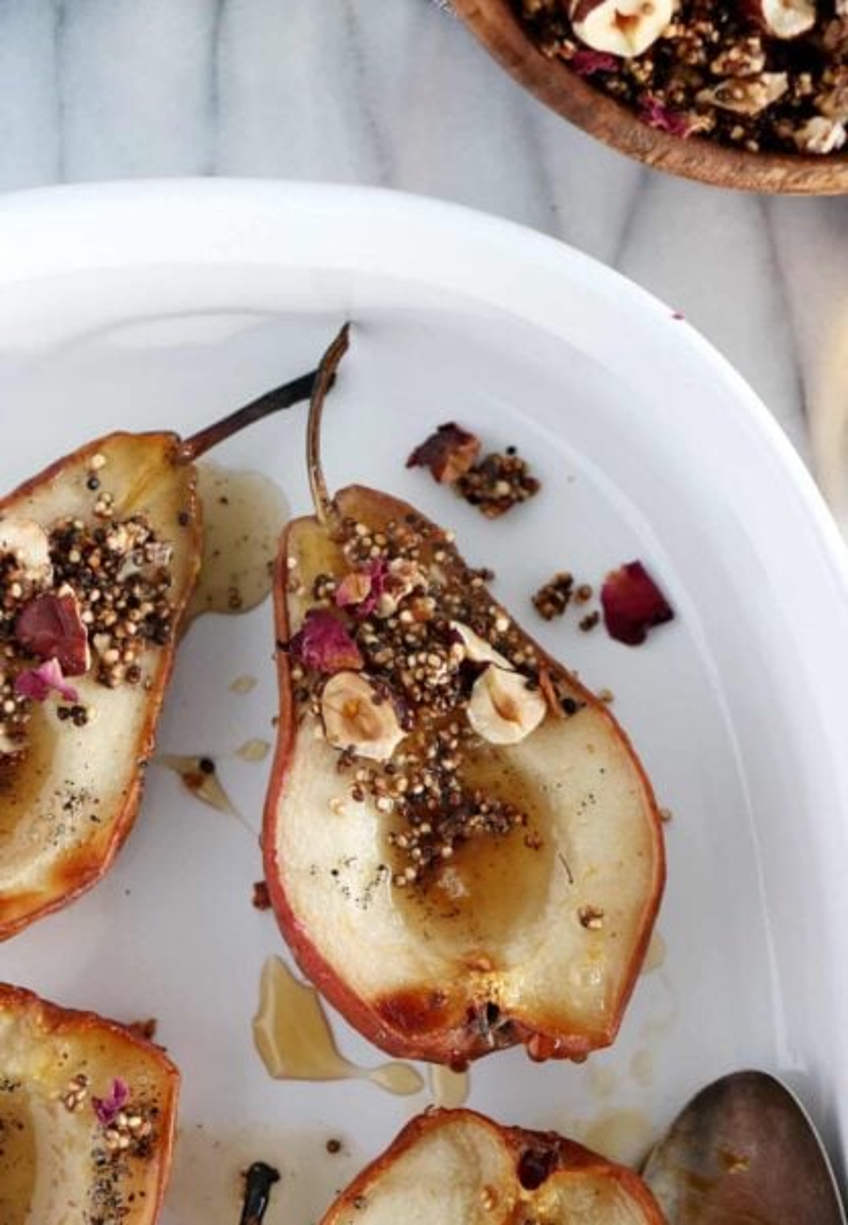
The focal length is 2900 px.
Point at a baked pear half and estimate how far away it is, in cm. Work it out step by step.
Position in the image: (447, 797)
Endpoints: (325, 363), (539, 1054)
Size in the image = sqrt((539 - 325)^2 + (1054 - 363)^2) = 723 px
Real size: about 11.1 cm
Distance from the camera = focal length * real size / size in the image = 2900 * 11.1 / 723 = 44.5 cm
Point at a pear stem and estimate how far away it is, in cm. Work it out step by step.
Position in the image: (314, 431)
Endpoints: (323, 526), (345, 325)
Size in the image = sqrt((345 - 323)^2 + (526 - 325)^2) = 202 px
Real size: about 3.2 cm
Distance from the camera = focal length * real size / size in the image = 2900 * 3.2 / 202 = 45.9 cm
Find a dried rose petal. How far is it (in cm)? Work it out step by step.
Position in the image: (632, 604)
Endpoints: (628, 563), (637, 645)
Size in the image = sqrt((637 - 628)^2 + (645 - 563)^2) = 82 px
Real size: about 1.3 cm
Distance from the camera = focal length * real size / size in the image = 2900 * 1.3 / 82 = 46.0 cm
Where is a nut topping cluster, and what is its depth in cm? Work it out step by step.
Position in the image: (416, 685)
Endpoints: (376, 530), (457, 848)
Size in the image = sqrt((457 - 376)^2 + (848 - 530)^2) = 328 px
Real size: about 5.1 cm
Distance from the camera = focal length * real size / size in the image = 2900 * 5.1 / 328 = 45.1 cm
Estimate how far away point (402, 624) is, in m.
0.447
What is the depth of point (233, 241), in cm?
46.1
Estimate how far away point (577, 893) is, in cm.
44.6
